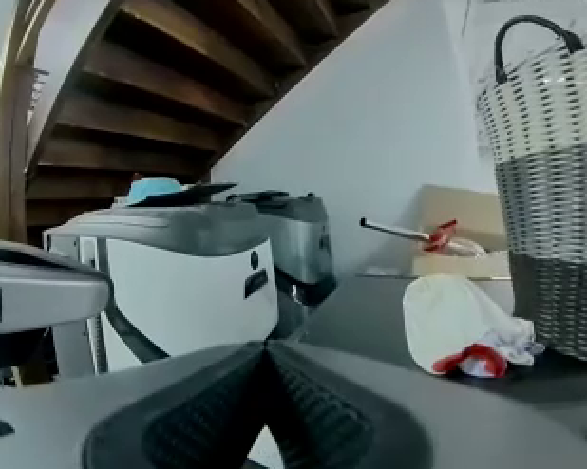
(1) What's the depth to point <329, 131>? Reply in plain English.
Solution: Around 1.73 meters.
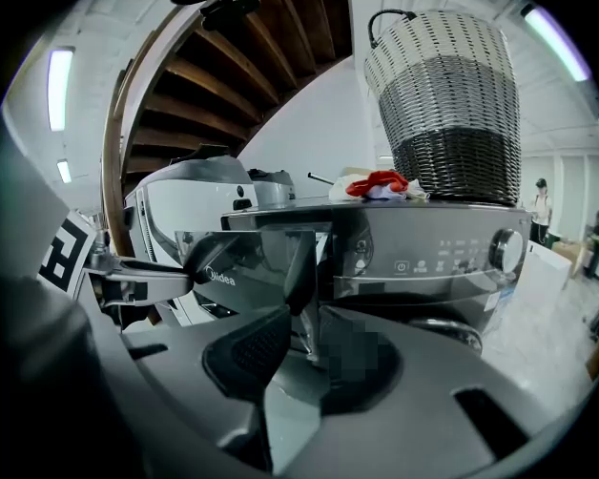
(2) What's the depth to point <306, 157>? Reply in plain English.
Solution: Around 1.47 meters.
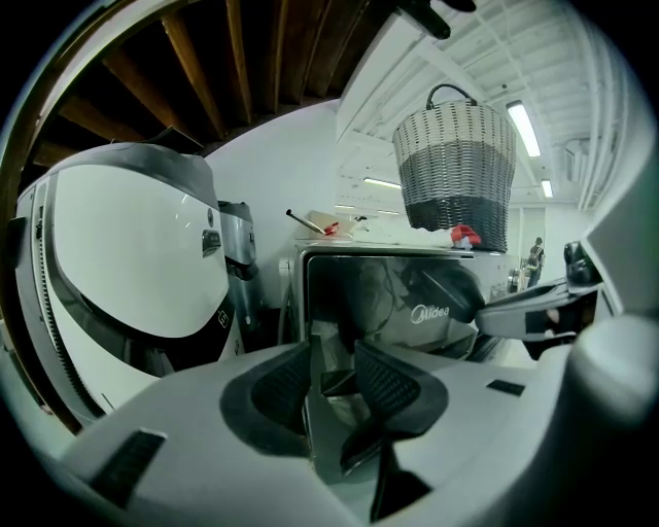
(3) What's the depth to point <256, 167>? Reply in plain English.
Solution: Around 1.26 meters.
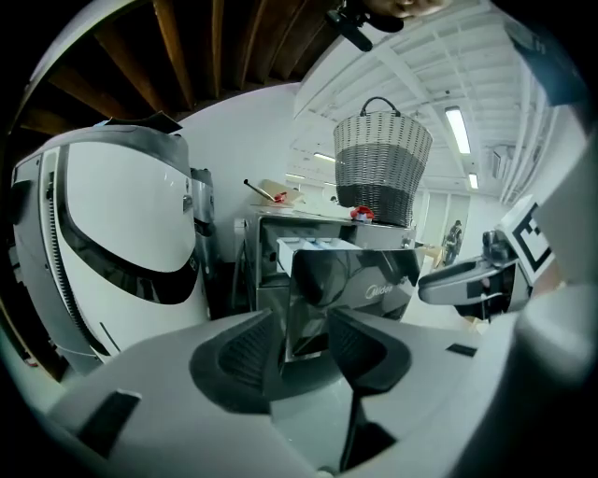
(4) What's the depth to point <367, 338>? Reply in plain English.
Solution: Around 0.06 meters.
